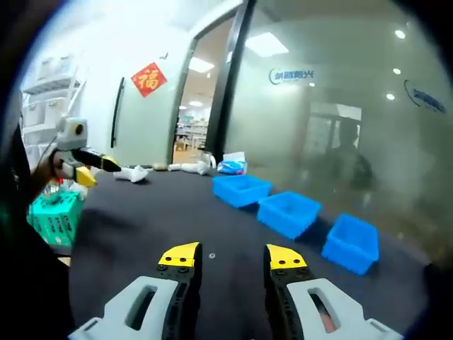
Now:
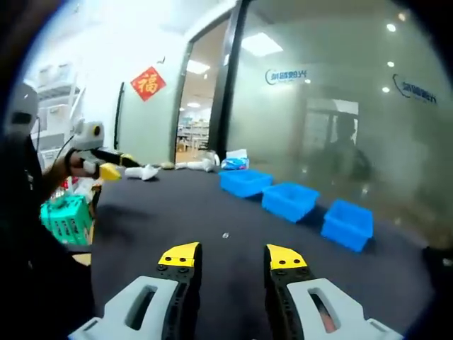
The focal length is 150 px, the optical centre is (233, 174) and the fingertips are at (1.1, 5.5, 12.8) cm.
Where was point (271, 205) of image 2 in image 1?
[267, 218]
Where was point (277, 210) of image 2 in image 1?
[274, 224]
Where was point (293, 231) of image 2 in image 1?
[291, 245]
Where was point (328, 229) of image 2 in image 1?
[329, 250]
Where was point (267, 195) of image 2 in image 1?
[263, 206]
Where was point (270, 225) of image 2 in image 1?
[266, 238]
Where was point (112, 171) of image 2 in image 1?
[88, 176]
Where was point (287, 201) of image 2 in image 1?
[285, 215]
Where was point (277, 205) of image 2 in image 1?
[274, 219]
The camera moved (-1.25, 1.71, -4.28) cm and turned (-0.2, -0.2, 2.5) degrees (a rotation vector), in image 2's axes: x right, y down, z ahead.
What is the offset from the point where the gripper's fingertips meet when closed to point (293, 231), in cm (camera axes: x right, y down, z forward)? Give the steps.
Match in image 1: (291, 245)
Lens distortion: too large to triangulate
Estimated depth ≈ 29.1 cm
Right of the camera ≈ 12.9 cm
Down from the camera ≈ 12.3 cm
Offset = (right, down, depth) − fingertips = (12.9, 12.3, 29.1) − (1.1, 5.5, 12.8) = (11.8, 6.8, 16.3) cm
Would the fingertips close on that exact spot? no
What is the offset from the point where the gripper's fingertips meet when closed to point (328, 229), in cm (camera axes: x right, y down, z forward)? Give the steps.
Match in image 1: (329, 250)
Lens distortion: too large to triangulate
Estimated depth ≈ 26.2 cm
Right of the camera ≈ 20.4 cm
Down from the camera ≈ 12.0 cm
Offset = (right, down, depth) − fingertips = (20.4, 12.0, 26.2) − (1.1, 5.5, 12.8) = (19.3, 6.5, 13.4) cm
Would the fingertips close on that exact spot? no
